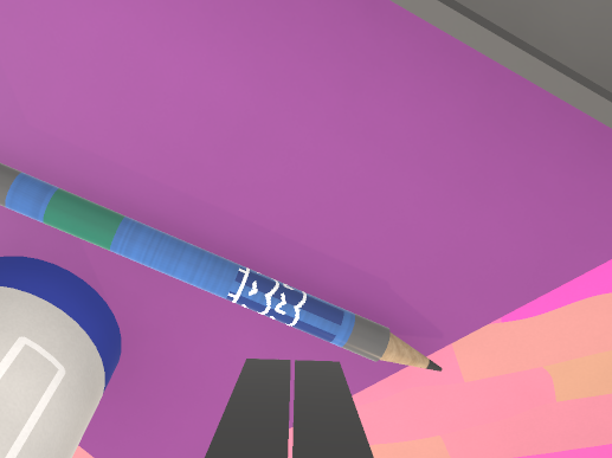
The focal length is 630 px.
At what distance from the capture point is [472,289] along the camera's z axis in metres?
0.17

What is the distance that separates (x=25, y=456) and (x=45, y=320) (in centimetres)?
3.6

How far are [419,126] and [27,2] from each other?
9.5cm

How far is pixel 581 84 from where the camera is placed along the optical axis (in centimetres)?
12.0

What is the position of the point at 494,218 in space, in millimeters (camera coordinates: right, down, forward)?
(48, -3, 161)

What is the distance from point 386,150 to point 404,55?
0.076 ft

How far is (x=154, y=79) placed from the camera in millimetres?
149

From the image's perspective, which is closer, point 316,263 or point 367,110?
point 367,110

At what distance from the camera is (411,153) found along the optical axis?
15.4cm

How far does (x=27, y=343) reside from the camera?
0.497 feet

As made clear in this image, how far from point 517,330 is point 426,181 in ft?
0.18

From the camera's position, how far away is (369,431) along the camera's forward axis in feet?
0.66

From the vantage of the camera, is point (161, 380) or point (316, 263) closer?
point (316, 263)

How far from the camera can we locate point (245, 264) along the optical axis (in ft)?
0.57

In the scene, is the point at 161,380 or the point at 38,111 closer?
the point at 38,111

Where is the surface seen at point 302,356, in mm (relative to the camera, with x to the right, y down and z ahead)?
(-1, 38, 187)

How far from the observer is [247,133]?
6.07 inches
